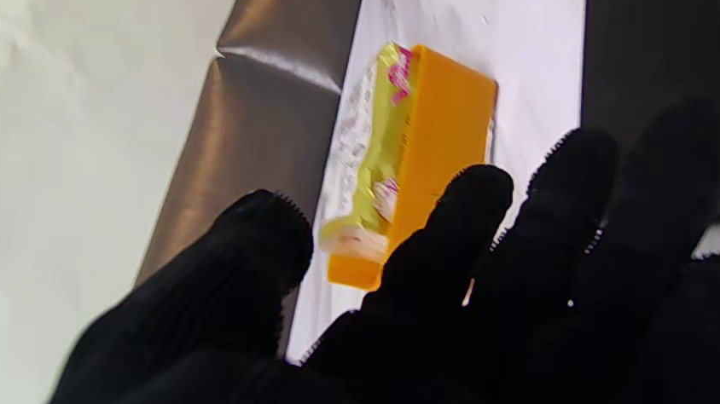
### For this image, determine the depth of the spot at pixel (354, 101). Report lengths in meters.
0.348 metres.

### what is distance of the spot at pixel (437, 45) to the camera
Report lengths in meters.
0.425 metres.

### Measure the straight-line distance from the spot at pixel (51, 25) to the spot at pixel (486, 37). Report lengths in meters.
0.490 metres.

### Estimate the camera's range to the spot at pixel (51, 25). Report lengths in meters.
0.548 metres.

### Is the spot at pixel (486, 37) farther from the camera than the spot at pixel (82, 170)? Write 1 for yes and 0 for no.
0

### How far is the spot at pixel (55, 187) from the spot at pixel (354, 101)? Report lengths in meters.
0.380 metres.

